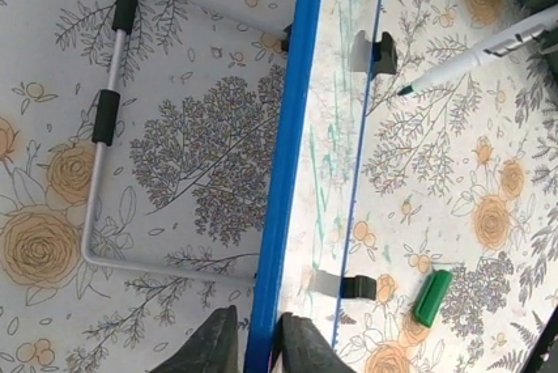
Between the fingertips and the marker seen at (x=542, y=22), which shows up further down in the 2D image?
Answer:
the fingertips
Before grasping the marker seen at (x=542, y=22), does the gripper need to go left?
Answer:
nope
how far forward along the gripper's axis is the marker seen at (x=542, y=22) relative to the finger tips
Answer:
138 millimeters
